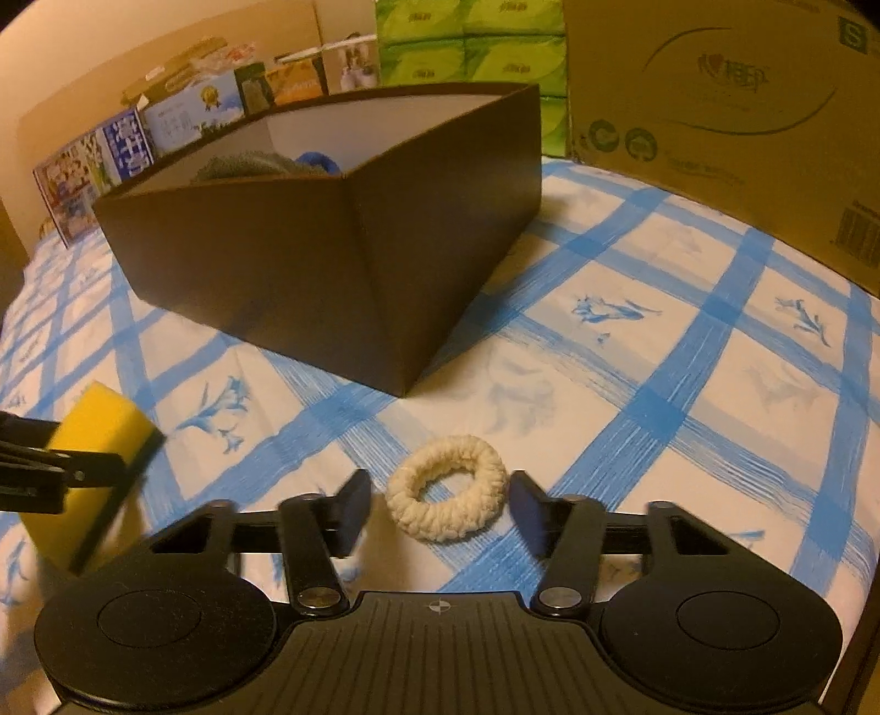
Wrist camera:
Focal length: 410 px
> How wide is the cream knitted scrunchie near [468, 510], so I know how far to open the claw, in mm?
49 mm.
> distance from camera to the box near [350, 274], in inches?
6.3 in.
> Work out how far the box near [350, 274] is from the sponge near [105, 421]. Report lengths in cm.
17.1 cm.
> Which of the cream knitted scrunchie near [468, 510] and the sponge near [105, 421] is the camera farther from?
The sponge.
